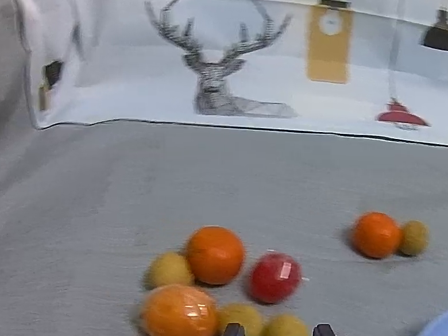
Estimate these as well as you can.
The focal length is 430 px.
Prompt: To bring the plastic-wrapped orange located at (x=177, y=315) toward the red fruit located at (x=273, y=278), should the gripper drag it rightward in the image?
Response: yes

Prompt: If this photo were rotated 90 degrees clockwise, would the red fruit located at (x=273, y=278) be below or above the plastic-wrapped orange located at (x=177, y=315)?
Response: below

